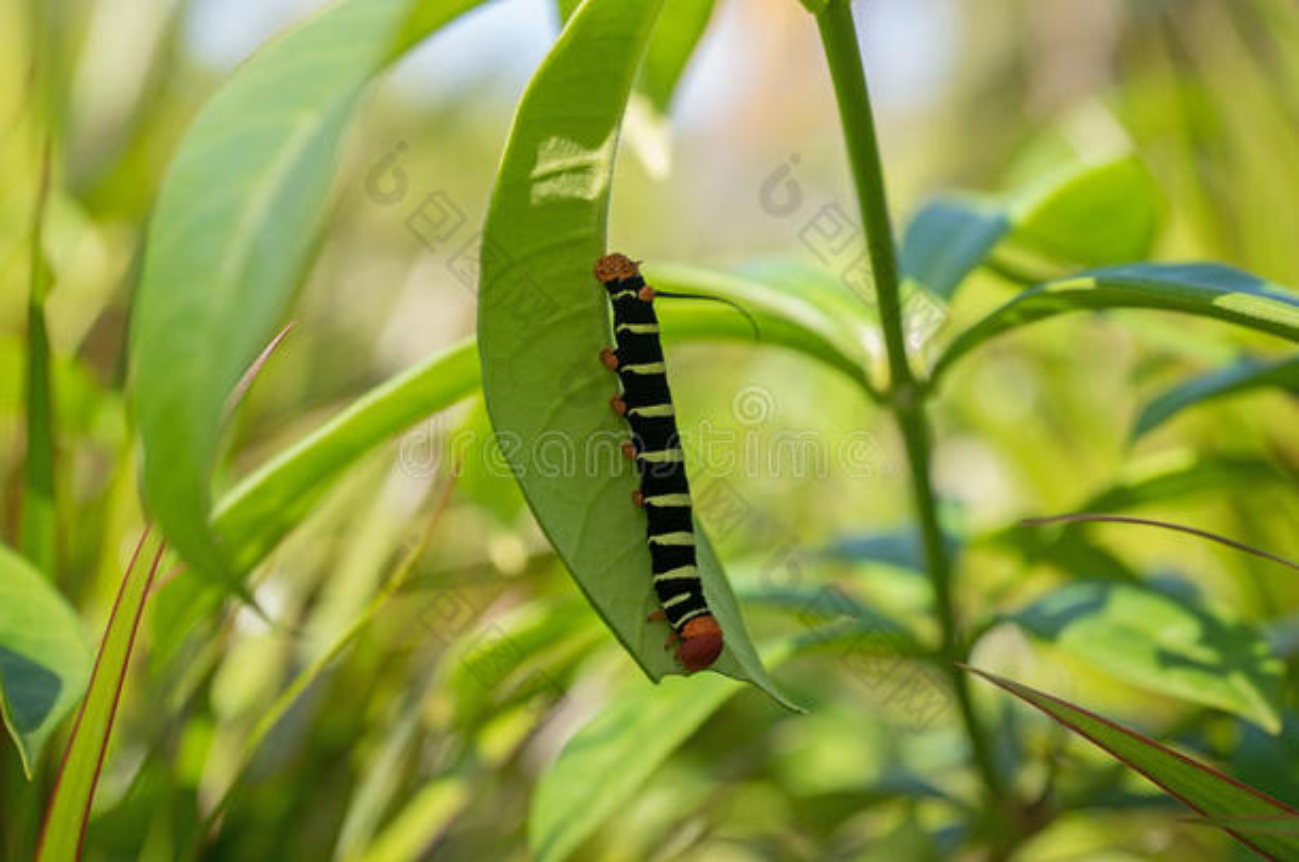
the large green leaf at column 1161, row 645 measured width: 3.4 cm
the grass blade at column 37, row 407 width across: 0.8 cm
